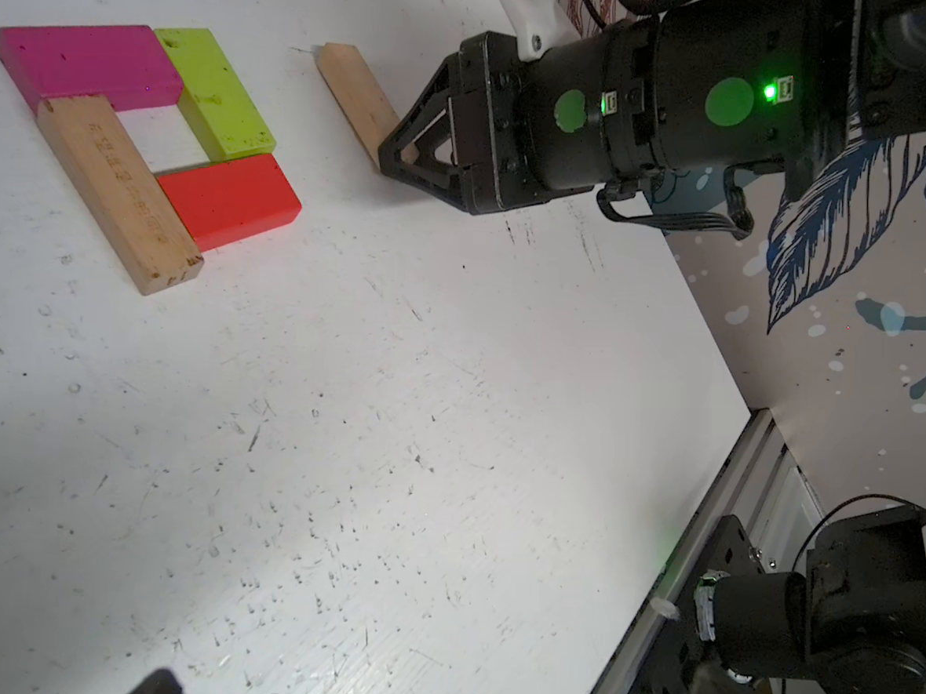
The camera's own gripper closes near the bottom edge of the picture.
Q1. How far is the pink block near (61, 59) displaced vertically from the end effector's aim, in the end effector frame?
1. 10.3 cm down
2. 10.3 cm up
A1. 2. 10.3 cm up

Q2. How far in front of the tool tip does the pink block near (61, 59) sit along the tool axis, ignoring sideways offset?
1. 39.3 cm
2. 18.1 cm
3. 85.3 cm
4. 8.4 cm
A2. 2. 18.1 cm

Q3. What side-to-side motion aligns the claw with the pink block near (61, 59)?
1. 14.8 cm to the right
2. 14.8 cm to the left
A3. 2. 14.8 cm to the left

